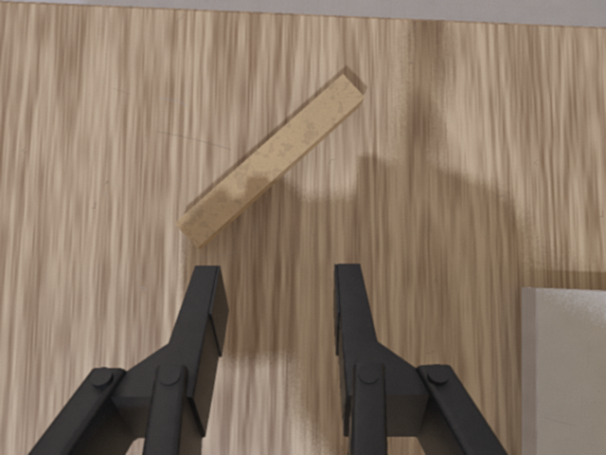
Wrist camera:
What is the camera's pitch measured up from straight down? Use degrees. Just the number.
6
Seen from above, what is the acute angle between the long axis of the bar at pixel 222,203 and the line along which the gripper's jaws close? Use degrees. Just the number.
42
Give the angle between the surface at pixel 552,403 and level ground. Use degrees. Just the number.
0
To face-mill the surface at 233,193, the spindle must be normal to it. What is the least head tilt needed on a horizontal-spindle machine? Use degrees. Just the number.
90
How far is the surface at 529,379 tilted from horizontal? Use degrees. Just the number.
90
